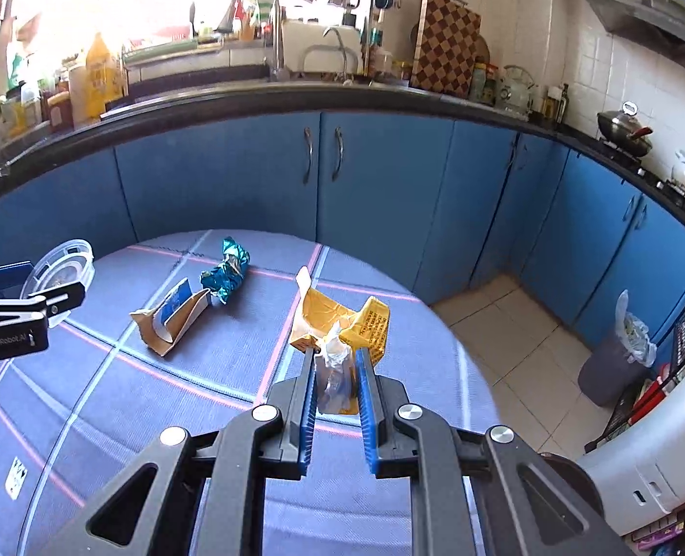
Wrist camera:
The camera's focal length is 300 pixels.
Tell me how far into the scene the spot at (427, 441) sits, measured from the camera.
6.4cm
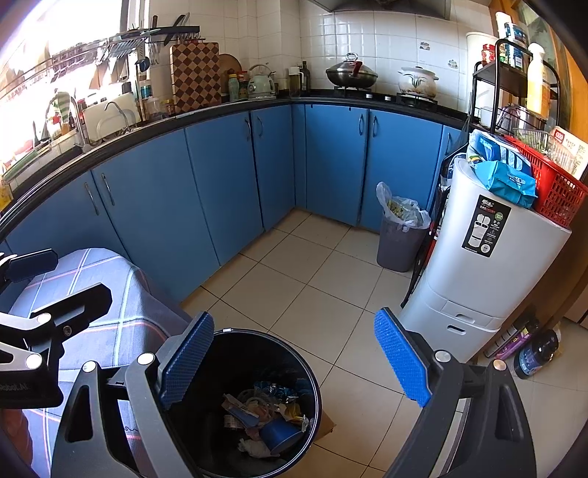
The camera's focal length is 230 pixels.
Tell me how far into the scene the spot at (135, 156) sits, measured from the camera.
55.3cm
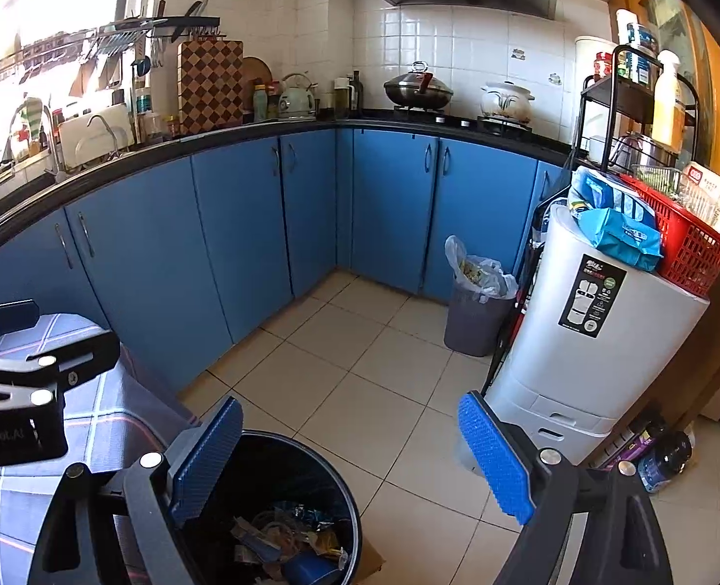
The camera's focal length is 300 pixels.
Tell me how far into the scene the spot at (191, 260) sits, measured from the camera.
80.2cm
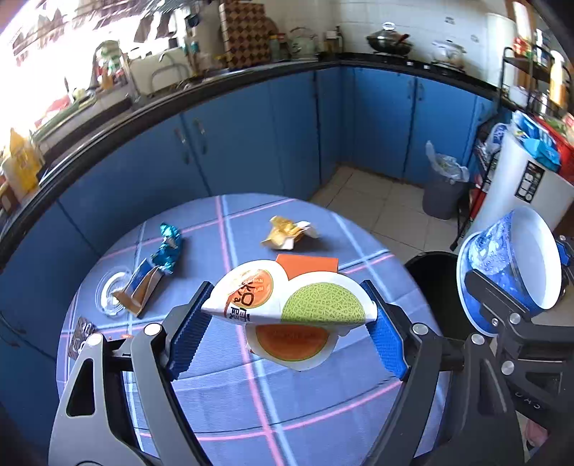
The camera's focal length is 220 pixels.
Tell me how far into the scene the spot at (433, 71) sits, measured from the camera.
83.6cm
